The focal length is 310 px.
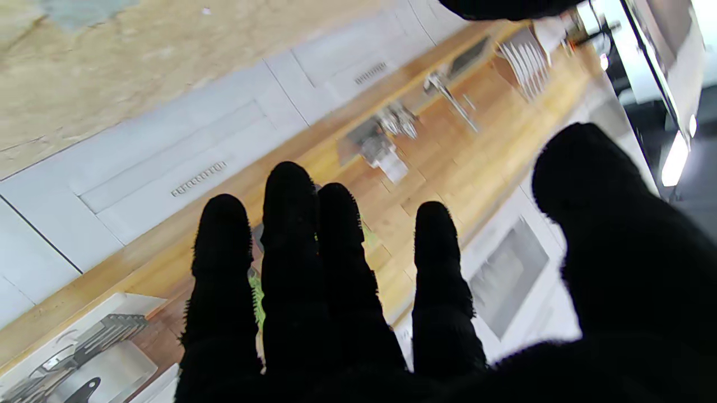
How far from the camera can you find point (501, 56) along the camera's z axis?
71.7 cm

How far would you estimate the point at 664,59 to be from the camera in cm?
162.0

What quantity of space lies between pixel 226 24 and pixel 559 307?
2.526 feet

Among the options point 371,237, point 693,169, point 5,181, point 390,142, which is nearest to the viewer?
point 5,181

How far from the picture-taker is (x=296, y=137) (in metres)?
0.491

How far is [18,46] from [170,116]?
0.228 m

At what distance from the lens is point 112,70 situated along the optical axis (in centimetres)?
26.0

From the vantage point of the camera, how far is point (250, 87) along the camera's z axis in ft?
1.510

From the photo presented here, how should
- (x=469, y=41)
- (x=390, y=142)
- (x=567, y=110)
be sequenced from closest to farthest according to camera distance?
(x=390, y=142) → (x=469, y=41) → (x=567, y=110)

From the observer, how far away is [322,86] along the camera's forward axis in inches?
20.47

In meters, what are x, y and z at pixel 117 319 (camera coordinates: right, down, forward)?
(-0.294, 0.145, 0.370)

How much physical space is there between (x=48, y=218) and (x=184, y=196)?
0.453ft

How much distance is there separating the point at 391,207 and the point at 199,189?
0.299 m

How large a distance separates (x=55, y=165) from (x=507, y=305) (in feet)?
2.365

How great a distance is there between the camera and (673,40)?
5.773 ft

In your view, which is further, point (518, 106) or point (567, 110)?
point (567, 110)

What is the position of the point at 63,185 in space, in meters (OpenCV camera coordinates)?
(-0.339, -0.018, 0.348)

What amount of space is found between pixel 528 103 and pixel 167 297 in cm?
81.3

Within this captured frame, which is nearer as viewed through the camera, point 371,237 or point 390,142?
point 371,237

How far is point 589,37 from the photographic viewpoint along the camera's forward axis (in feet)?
2.828

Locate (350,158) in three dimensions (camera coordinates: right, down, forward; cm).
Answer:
(-1.3, -7.2, 52.1)

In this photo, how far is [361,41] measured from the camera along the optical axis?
1.852 ft
